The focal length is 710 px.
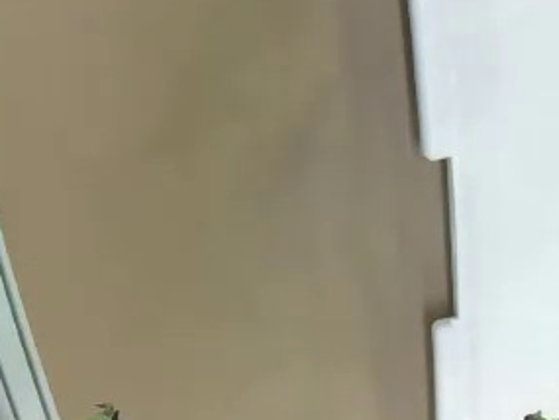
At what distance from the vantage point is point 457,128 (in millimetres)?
383

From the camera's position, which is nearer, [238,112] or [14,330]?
[238,112]

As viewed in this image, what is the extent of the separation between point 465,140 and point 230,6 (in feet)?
0.486

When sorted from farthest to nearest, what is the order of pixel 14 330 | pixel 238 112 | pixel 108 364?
1. pixel 14 330
2. pixel 108 364
3. pixel 238 112

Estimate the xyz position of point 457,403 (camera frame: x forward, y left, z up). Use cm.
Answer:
(43.0, -11.3, -12.2)

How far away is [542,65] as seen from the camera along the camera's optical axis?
378mm

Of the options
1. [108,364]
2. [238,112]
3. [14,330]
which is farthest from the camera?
[14,330]

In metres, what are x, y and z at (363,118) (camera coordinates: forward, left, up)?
(0.389, -0.046, 0.050)

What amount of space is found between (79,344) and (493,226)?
0.259 m

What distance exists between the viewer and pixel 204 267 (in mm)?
410

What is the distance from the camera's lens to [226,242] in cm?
40.7

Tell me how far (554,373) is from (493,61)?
21.5 centimetres

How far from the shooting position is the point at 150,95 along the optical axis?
37.6cm

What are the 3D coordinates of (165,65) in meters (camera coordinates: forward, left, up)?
(0.372, 0.061, 0.077)

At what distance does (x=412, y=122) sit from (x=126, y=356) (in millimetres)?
220

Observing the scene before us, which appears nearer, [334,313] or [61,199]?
[61,199]

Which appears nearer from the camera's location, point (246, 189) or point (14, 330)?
point (246, 189)

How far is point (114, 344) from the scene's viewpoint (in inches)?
16.59

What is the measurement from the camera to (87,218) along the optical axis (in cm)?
39.5

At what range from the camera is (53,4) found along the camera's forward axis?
0.357 m

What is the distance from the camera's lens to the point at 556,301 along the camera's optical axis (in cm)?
42.8

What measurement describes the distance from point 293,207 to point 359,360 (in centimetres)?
11.1

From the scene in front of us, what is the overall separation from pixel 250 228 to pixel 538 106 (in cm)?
17.9
